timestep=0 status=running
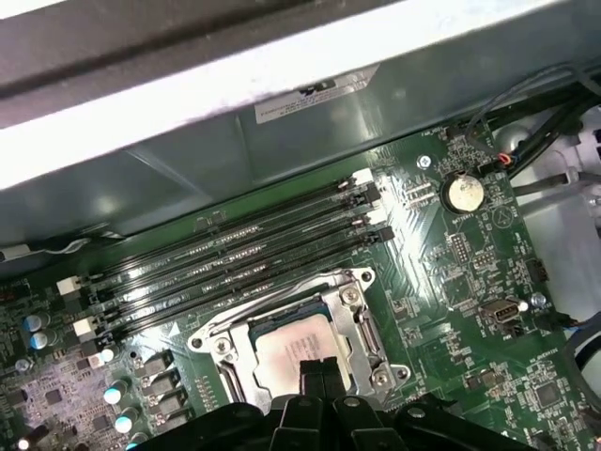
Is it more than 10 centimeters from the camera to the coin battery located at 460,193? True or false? True.
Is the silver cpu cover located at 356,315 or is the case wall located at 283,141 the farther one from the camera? The silver cpu cover.
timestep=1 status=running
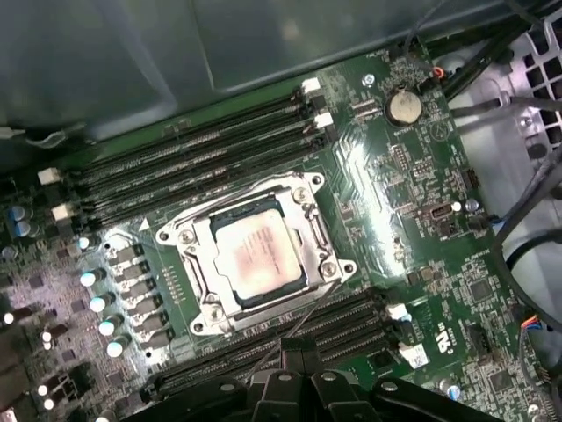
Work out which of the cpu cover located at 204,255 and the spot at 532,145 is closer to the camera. The cpu cover located at 204,255.
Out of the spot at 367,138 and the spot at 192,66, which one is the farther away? The spot at 367,138.
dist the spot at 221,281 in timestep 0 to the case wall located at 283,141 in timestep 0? 9.6 centimeters.
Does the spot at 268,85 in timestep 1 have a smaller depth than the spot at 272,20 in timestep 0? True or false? False.
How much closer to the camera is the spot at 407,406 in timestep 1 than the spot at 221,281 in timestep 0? 9.5 centimeters.
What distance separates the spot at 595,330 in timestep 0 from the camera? 17.7 centimeters.
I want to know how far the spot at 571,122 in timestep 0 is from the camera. 21.5 centimeters.
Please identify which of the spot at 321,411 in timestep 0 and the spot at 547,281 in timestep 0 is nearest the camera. The spot at 321,411 in timestep 0.
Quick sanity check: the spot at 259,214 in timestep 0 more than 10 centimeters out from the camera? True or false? True.
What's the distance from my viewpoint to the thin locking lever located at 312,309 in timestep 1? 20.5 centimeters.
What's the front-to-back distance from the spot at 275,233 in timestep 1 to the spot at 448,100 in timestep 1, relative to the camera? 3.1 centimeters.
